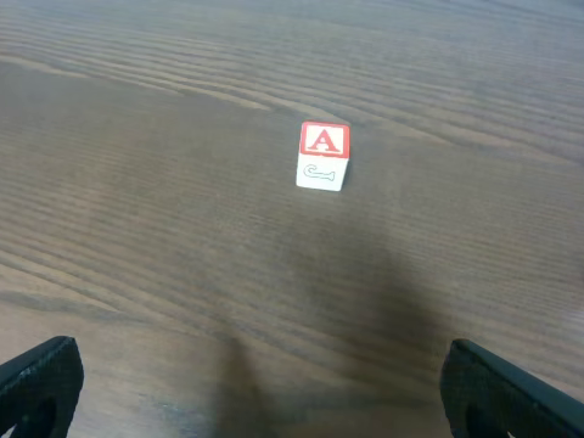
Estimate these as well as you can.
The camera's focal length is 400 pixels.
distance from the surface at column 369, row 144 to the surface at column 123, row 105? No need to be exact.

193 mm.

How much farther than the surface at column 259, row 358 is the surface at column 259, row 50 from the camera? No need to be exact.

158 mm.

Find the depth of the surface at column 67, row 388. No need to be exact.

86 mm.

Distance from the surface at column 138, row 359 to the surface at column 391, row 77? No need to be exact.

289 mm.

